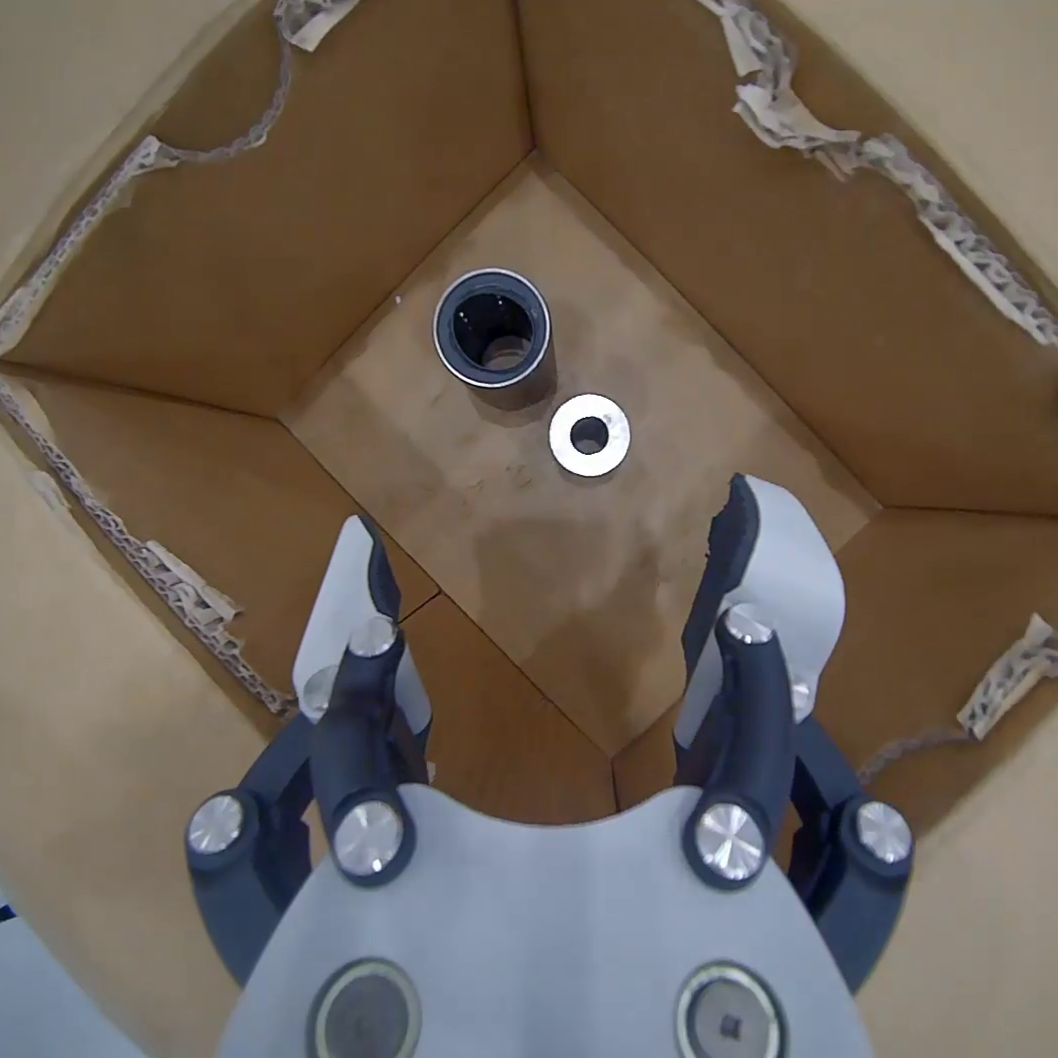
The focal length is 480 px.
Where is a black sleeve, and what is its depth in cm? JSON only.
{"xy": [494, 325], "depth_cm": 23.6}
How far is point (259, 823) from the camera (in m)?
0.068
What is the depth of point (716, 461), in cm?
27.0
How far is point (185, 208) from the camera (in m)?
0.148
